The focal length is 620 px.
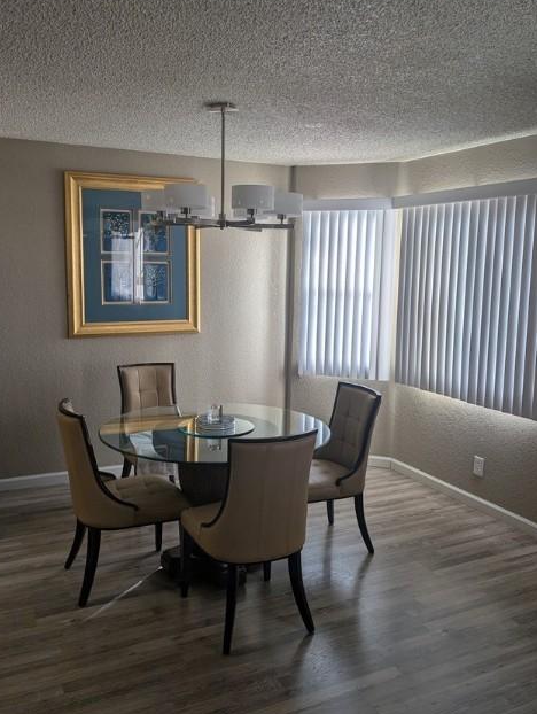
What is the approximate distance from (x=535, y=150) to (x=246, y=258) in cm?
231

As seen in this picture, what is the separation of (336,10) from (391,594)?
267 centimetres

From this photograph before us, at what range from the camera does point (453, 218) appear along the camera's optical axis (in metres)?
4.35

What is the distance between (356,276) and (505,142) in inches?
60.1

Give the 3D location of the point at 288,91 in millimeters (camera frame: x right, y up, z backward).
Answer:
(96, 1277, -2925)

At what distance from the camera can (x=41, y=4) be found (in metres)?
1.97

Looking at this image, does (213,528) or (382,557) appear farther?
(382,557)

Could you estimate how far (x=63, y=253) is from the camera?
4.46 meters

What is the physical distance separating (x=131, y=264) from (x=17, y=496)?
186cm

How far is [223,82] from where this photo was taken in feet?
9.15

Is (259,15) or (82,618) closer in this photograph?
(259,15)

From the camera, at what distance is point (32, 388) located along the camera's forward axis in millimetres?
4482

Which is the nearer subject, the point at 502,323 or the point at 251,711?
the point at 251,711

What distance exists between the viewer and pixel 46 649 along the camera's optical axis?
2700 mm

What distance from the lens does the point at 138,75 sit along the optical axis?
2.70m

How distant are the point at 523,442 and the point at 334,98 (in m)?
2.45

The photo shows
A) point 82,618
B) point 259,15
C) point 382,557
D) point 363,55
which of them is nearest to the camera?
point 259,15

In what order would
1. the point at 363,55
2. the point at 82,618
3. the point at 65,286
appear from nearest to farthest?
the point at 363,55, the point at 82,618, the point at 65,286

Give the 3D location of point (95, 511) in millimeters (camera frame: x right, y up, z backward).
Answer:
(-835, -744, -3020)

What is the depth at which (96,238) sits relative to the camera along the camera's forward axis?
4.53m

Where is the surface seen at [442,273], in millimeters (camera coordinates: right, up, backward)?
(1267, 608, -4490)

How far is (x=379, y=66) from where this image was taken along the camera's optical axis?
8.36 feet

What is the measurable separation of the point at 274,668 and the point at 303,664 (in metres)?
0.12
